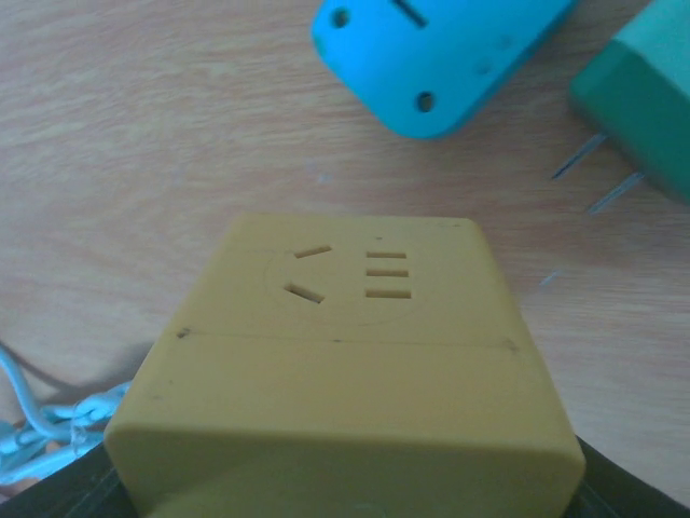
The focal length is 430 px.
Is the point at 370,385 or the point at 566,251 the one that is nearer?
the point at 370,385

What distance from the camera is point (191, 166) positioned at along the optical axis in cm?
18.2

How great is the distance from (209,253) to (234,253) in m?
0.113

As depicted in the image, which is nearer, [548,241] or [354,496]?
[354,496]

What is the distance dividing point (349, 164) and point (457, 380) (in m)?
0.107

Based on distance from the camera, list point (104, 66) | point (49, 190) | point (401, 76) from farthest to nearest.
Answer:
point (49, 190), point (104, 66), point (401, 76)

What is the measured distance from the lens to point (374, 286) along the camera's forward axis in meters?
0.073

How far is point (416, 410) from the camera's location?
1.98 inches

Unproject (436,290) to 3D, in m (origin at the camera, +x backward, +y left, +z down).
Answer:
(-0.072, -0.016, 0.006)

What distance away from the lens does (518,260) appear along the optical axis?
0.133 metres

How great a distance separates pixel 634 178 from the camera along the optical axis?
0.375ft

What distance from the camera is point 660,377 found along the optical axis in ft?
0.402

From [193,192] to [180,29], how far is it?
65 mm

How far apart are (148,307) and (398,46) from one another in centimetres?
17.2

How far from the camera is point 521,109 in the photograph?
0.123 metres

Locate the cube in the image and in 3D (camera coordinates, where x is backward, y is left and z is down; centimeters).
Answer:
[356, 357], at (-5.8, -0.2, 1.4)

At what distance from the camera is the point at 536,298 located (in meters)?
0.133

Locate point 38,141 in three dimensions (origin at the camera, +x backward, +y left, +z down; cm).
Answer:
(-22.4, 16.3, -6.1)
